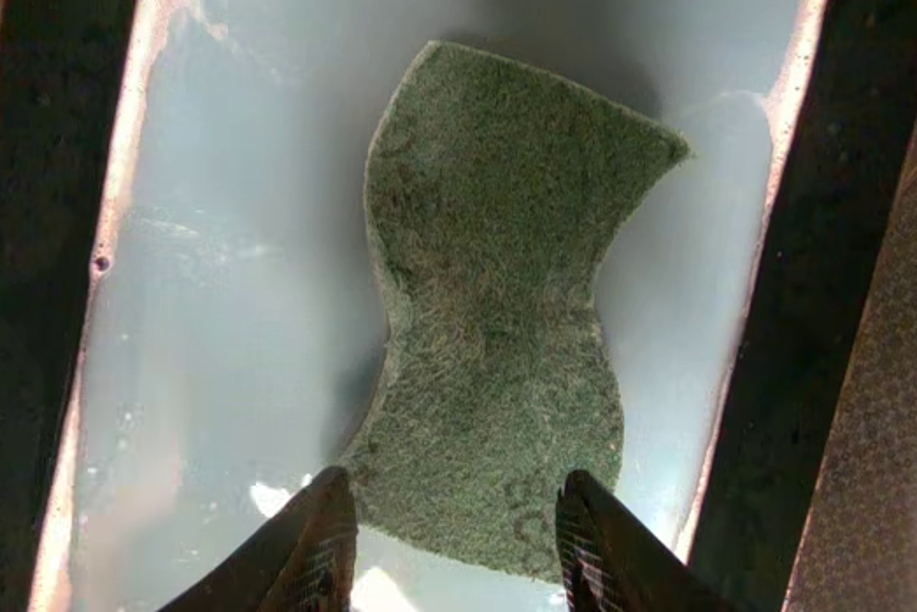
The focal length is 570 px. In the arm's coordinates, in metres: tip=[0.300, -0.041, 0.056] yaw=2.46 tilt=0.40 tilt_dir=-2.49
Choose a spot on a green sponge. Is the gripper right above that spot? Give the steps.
Green sponge: pixel (497, 297)
Spot straight below the gripper: (436, 428)
Error right in the image ≈ 0.014 m
Error up in the image ≈ 0.032 m
Image right, in the arm's axes = (cos(yaw), sin(yaw)) = (cos(2.46), sin(2.46)) = (-0.777, 0.630)
Image up, in the arm's axes = (-sin(yaw), cos(yaw)) = (-0.630, -0.777)
Move = error right × image right + error up × image up = 0.014 × (-0.777, 0.630) + 0.032 × (-0.630, -0.777) = (-0.031, -0.016) m
New position = tip + move = (0.300, -0.041) + (-0.031, -0.016) = (0.269, -0.057) m
Distance to move = √((-0.031)² + (-0.016)²) = 0.035 m
Lined up (within 0.02 m)? 0.035 ≥ 0.02, so no
